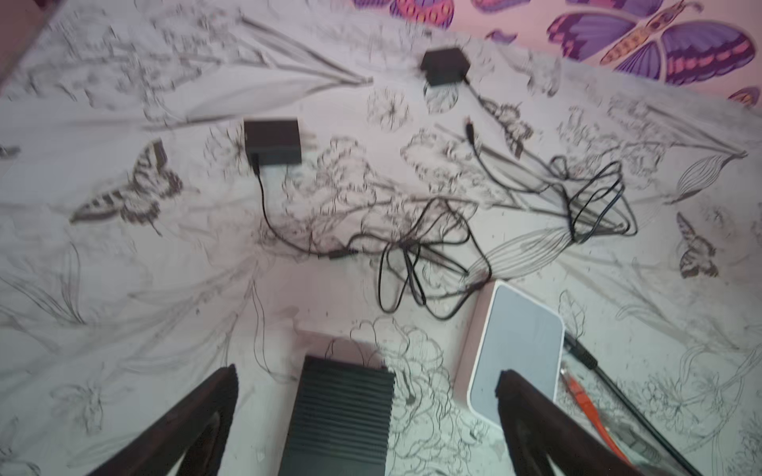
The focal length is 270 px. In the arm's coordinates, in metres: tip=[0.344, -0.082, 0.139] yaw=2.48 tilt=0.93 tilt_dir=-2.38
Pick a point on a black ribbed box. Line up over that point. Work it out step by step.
Black ribbed box: pixel (337, 442)
Going straight down, the gripper lands at: (335, 379)
Gap right in the image: about 0.002 m
Gap up in the image: about -0.034 m
Image right, in the arm's axes = (cos(yaw), sin(yaw)) = (cos(2.48), sin(2.48)) = (-0.789, 0.614)
Image up, in the arm's axes = (-sin(yaw), cos(yaw)) = (-0.614, -0.789)
Move = gap right * image right + gap up * image up = 0.002 * (-0.789, 0.614) + (-0.034) * (-0.614, -0.789) = (0.019, 0.028) m
New position = tip + move = (0.344, -0.082) + (0.019, 0.028) = (0.363, -0.054) m
Length of the move = sqrt(0.019^2 + 0.028^2) = 0.034 m
Lined up to begin with (within 0.02 m)? 0.034 >= 0.02, so no
